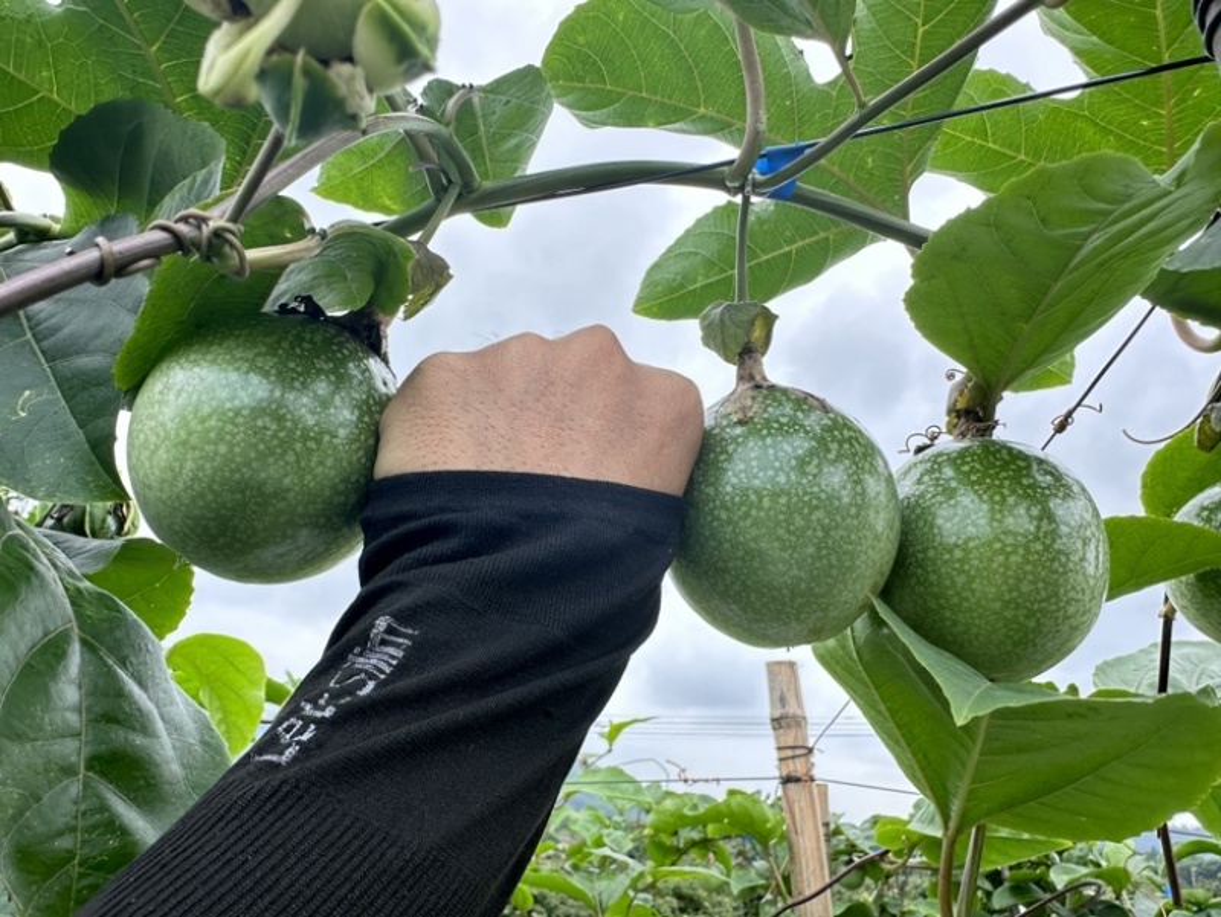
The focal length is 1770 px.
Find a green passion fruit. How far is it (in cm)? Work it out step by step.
Position in the image: (258, 446)
Opposite edges: (191, 562), (328, 324)
Apparent size = √((328 − 191)² + (562 − 324)²) = 275 px
Actual size ≈ 7.6 cm
Depth = focal length × actual size / apparent size = 1770 × 7.6 / 275 = 48.9 cm
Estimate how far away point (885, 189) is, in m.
0.616
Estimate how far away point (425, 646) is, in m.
0.459
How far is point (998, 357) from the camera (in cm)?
54.3
